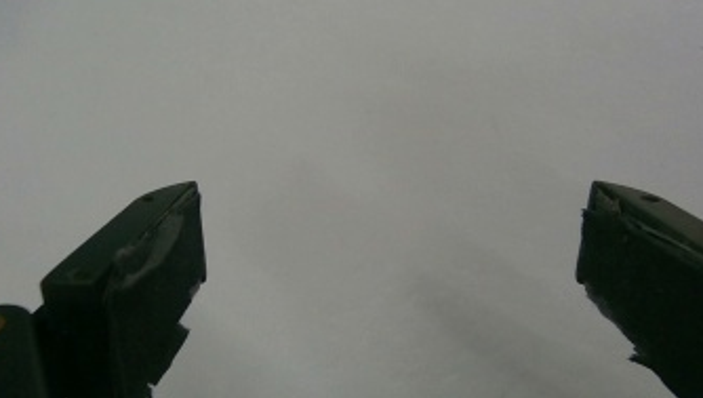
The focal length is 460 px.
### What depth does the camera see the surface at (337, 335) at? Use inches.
around 6.0 inches

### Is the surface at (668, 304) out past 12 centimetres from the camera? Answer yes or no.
no

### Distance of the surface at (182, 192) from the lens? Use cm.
around 8.9 centimetres

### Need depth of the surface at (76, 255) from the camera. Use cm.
around 6.8 centimetres

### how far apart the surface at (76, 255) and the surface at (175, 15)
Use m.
around 0.219 metres

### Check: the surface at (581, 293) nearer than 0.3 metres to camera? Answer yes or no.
yes

